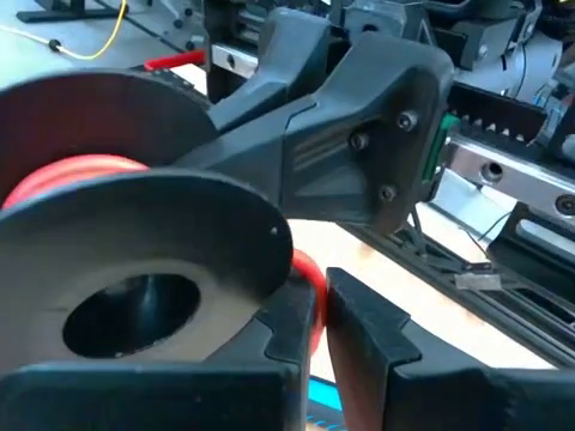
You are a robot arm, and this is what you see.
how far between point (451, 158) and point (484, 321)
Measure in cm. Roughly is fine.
43 cm
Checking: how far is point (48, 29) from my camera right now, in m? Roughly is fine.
2.15 m
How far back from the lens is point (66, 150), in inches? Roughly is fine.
3 in
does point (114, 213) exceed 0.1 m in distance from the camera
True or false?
False
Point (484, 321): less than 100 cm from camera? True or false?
True
